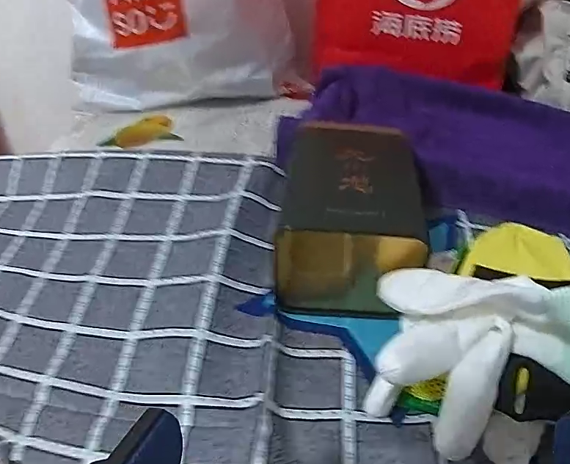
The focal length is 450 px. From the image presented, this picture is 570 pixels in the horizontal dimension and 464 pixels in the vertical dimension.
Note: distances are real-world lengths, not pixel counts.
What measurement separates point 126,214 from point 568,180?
0.392 m

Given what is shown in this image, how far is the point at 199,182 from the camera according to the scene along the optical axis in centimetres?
33.6

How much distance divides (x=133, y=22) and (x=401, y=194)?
1.060ft

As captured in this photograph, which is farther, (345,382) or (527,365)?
(345,382)

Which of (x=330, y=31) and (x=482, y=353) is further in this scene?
(x=330, y=31)

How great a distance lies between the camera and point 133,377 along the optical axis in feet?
0.715

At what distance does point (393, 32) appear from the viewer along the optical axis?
460 mm

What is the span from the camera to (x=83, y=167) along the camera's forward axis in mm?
347

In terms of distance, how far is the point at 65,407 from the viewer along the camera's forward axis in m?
0.201

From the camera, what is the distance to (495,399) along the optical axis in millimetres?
162

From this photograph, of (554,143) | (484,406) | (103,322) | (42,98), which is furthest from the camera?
(42,98)

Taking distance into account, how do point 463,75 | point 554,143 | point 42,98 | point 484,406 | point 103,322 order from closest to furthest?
1. point 484,406
2. point 103,322
3. point 554,143
4. point 463,75
5. point 42,98

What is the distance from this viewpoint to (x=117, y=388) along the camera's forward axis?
0.212 metres

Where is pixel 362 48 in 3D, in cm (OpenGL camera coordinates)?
(8.0, 21.1, -48.0)

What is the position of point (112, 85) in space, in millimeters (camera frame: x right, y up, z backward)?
(-195, 163, -458)

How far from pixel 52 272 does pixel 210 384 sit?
14.9 cm

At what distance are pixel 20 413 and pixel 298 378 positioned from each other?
15.3cm

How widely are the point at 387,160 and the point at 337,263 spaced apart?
0.079 metres

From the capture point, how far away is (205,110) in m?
0.468

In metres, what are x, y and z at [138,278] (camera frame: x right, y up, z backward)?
(-0.093, -0.027, -0.273)

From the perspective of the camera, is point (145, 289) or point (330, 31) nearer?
point (145, 289)

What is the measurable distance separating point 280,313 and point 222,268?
0.046 metres

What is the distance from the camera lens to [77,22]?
41.3 cm
